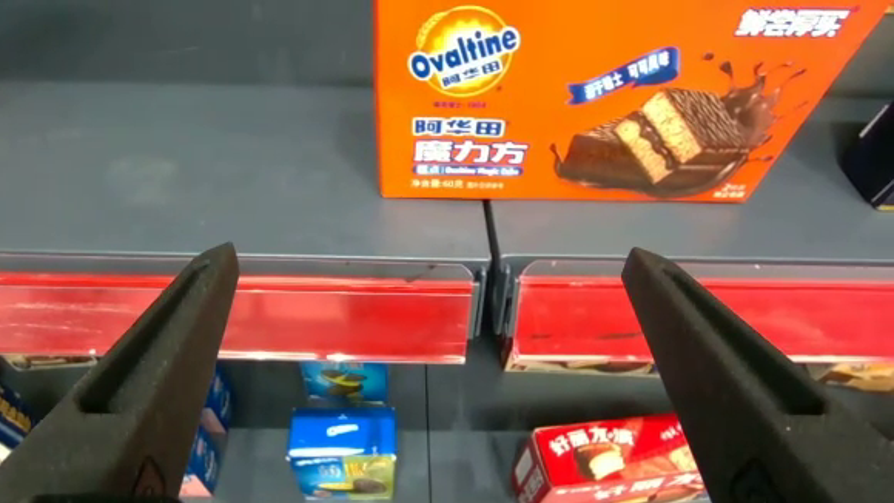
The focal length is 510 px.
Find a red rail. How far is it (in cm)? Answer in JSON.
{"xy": [339, 315], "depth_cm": 22.3}
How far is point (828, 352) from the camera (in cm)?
22.7
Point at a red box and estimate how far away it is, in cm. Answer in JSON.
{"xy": [609, 462], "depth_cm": 47.5}
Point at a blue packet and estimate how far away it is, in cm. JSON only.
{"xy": [344, 452], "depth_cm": 46.7}
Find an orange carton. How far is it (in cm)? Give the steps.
Location: (609, 101)
Edge pixels: (376, 101), (819, 101)
Size in pixels = 819 - 376 = 443 px
Physical size ≈ 17.5 cm
Depth = focal length · physical size / size in pixels = 510 · 17.5 / 443 = 20.1 cm
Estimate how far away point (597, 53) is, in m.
0.185
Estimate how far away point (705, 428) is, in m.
0.091
